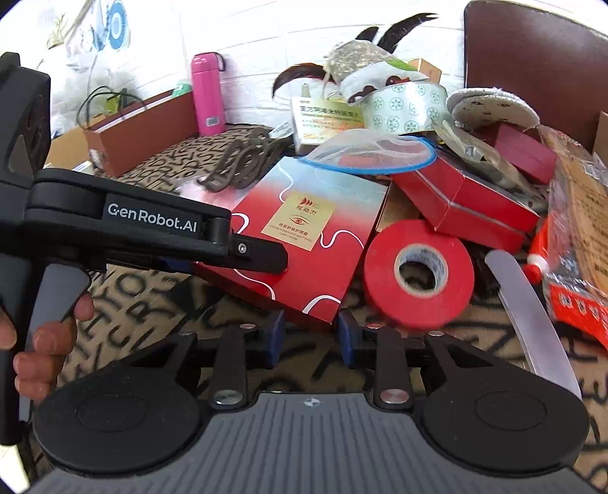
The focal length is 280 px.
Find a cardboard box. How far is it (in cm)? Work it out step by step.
Position in the image: (323, 242)
Opposite edges: (234, 208), (358, 262)
Apparent size = sqrt((358 - 234)**2 + (262 - 208)**2) = 135 px
Actual size ~ 8.4 cm
Distance = focal length * actual size / apparent size = 280 * 8.4 / 135 = 17.4 cm
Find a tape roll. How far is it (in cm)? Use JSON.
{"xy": [410, 241], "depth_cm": 17.8}
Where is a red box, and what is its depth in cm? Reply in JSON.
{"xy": [463, 206], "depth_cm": 16.3}
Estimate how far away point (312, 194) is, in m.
0.19
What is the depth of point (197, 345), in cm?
8.4
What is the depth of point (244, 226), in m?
0.17
